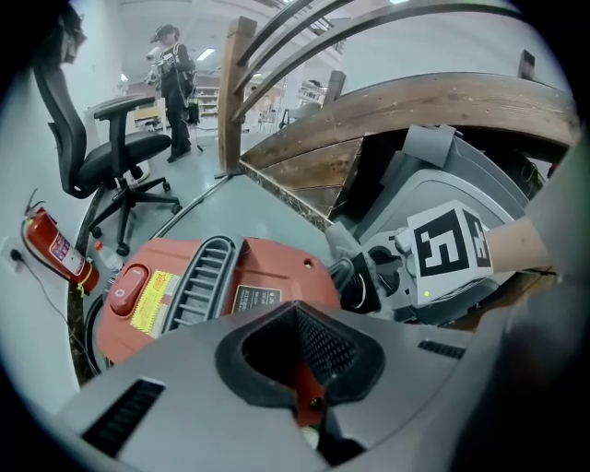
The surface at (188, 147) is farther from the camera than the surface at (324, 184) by 30.3 inches.
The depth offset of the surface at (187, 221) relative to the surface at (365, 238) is 5.3 inches.
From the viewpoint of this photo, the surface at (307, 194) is 33.1 inches away.
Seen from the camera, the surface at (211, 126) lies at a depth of 135.8 inches.
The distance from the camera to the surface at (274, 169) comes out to 37.2 inches.
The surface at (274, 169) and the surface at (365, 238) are 30.1 inches apart.
